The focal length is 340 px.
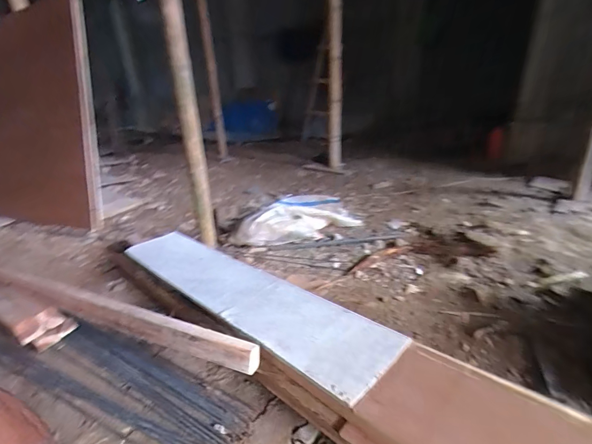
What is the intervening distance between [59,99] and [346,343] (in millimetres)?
1949

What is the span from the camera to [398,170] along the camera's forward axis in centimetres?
240.2

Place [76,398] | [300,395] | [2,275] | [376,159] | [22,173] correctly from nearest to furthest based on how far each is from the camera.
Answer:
[300,395] → [76,398] → [2,275] → [22,173] → [376,159]

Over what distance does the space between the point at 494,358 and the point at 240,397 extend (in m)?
0.674

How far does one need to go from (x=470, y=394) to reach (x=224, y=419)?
558 mm

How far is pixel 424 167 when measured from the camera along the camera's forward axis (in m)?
2.401

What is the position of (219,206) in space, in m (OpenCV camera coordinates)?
(-0.530, -0.109, 2.330)

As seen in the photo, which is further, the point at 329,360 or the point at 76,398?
the point at 76,398

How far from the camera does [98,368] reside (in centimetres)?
96.8

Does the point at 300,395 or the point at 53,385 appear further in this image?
the point at 53,385

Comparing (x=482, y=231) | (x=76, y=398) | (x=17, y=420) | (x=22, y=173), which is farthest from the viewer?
(x=22, y=173)

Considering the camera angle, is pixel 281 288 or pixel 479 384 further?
pixel 281 288

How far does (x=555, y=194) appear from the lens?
1.753m

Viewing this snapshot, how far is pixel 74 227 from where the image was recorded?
70.05 inches

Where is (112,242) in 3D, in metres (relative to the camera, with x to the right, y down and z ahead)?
(-0.927, 0.104, 1.707)

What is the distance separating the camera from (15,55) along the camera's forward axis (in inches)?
71.50

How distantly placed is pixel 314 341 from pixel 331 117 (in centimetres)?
181.2

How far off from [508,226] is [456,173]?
0.788 metres

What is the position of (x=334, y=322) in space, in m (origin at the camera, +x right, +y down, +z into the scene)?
(0.103, 0.269, 0.906)

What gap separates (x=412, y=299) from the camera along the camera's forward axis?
1206 millimetres

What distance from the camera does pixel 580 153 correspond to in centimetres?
184.0

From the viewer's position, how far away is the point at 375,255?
151.1 centimetres

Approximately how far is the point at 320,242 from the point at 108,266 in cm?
101.5
